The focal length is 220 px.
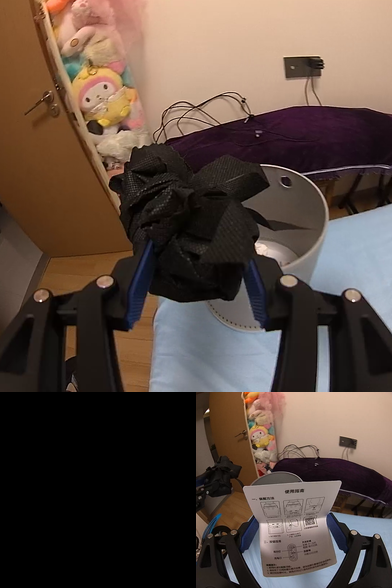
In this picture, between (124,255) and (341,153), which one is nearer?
(341,153)

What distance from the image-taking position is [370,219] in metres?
0.536

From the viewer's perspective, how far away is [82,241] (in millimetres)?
1272

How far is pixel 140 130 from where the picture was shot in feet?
2.446

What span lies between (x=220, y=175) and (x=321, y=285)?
0.492 metres

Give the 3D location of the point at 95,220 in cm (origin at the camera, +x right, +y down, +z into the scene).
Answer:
(-55.6, 14.1, 113.7)

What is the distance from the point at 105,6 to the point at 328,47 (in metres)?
0.858

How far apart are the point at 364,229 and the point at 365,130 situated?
1.263 feet

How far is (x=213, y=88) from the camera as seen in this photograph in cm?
80.9

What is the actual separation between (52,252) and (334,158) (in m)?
1.834

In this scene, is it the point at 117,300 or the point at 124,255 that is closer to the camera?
the point at 117,300

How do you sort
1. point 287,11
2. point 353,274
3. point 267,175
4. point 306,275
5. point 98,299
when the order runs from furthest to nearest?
point 287,11 > point 353,274 > point 267,175 > point 306,275 > point 98,299

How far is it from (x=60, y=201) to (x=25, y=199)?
29.9 cm

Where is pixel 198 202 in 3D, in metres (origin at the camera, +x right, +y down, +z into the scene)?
(0.001, 0.004, 0.123)

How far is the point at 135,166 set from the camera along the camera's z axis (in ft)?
0.473

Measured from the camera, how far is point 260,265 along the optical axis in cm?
9.1

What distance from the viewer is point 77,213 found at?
110.7cm

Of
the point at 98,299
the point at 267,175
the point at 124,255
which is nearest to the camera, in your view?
the point at 98,299

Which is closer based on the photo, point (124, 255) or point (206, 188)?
point (206, 188)

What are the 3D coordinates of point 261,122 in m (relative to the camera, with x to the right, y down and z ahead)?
(0.253, -0.279, 0.793)

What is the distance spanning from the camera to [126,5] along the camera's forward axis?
504mm

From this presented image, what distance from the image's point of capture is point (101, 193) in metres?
1.003

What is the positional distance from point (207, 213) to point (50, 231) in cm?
149.2
